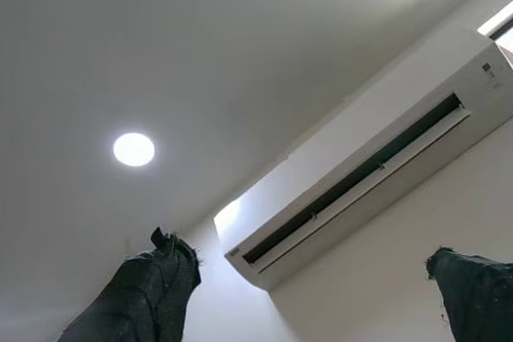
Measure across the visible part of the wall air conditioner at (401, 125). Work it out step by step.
Physical size ≈ 55.4 cm
Opposite edges: (224, 255), (501, 53)
Size in pixels = √((501 - 224)² + (255 - 53)²) = 343 px
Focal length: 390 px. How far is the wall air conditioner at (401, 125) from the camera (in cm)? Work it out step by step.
Depth = focal length · physical size / size in pixels = 390 · 55.4 / 343 = 63.0 cm
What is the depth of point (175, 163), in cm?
97.3
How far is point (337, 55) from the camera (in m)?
0.940
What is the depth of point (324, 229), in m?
0.712
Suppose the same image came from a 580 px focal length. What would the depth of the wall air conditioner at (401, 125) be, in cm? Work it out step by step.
Depth = focal length · physical size / size in pixels = 580 · 55.4 / 343 = 93.7 cm
